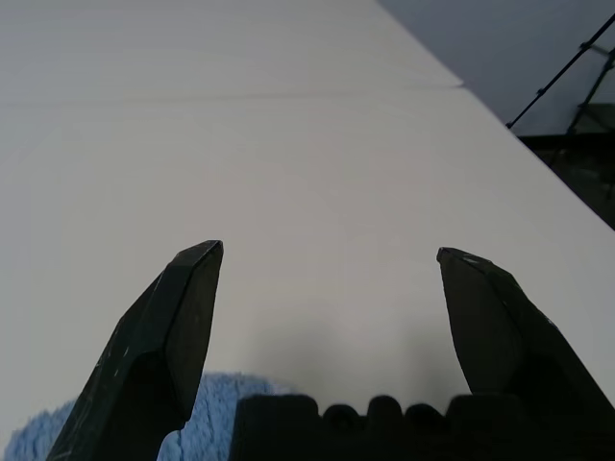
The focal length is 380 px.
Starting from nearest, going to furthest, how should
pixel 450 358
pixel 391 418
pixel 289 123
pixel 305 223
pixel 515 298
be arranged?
pixel 391 418 < pixel 515 298 < pixel 450 358 < pixel 305 223 < pixel 289 123

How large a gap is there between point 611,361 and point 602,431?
138 millimetres

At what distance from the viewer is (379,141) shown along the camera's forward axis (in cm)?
29.7

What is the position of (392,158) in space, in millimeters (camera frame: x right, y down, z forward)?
(67, -53, 279)

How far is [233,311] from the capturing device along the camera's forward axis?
0.630 feet

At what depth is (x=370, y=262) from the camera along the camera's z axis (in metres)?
0.21

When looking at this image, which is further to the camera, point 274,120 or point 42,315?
point 274,120

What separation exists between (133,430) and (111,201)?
225mm

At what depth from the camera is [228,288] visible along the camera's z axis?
7.96 inches

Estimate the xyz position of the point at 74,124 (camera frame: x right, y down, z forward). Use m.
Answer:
(-0.207, -0.096, 0.341)

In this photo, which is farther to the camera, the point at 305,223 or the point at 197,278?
the point at 305,223

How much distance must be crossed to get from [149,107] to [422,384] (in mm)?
335

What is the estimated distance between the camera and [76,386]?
16.6cm

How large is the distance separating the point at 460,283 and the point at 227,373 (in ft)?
0.36

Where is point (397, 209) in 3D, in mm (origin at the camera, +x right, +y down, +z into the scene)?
(60, -13, 238)

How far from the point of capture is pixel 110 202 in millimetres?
259

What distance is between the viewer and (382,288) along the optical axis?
19.6 cm

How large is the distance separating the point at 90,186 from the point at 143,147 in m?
0.06

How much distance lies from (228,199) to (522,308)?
0.663 feet

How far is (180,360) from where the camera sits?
0.08 m

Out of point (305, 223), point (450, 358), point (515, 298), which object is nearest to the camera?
point (515, 298)

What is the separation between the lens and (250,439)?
0.184 feet

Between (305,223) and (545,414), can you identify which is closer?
(545,414)
